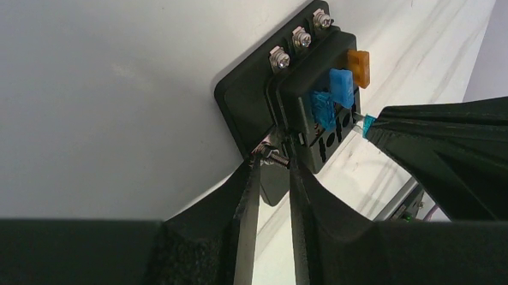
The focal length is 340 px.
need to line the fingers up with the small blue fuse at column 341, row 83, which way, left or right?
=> Right for the small blue fuse at column 341, row 83.
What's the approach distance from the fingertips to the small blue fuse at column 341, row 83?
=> 0.023 meters forward.
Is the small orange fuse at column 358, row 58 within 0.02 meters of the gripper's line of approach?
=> no
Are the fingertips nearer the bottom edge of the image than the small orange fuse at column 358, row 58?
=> Yes.
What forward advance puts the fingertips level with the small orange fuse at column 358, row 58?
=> 0.036 meters forward.
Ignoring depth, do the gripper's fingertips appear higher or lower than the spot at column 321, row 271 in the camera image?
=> The gripper's fingertips are higher in the camera image.
